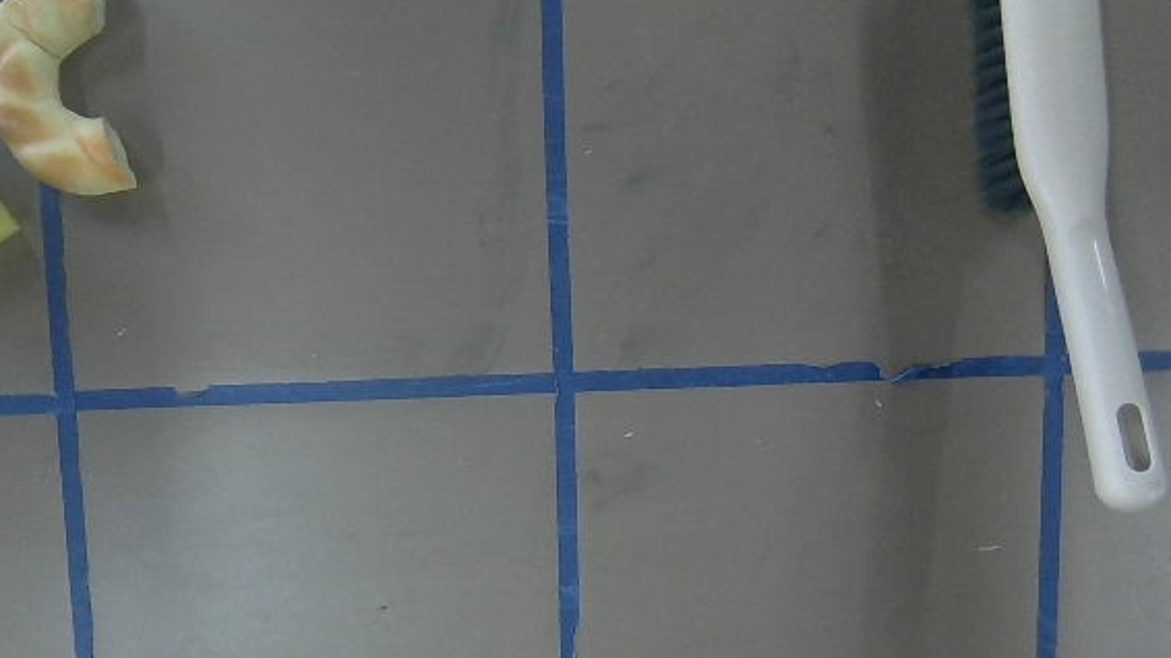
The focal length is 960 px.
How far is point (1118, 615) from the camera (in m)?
0.479
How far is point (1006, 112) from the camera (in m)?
0.447
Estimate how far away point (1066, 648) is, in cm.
48.1
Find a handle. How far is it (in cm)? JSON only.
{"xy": [1122, 447], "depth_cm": 38.5}
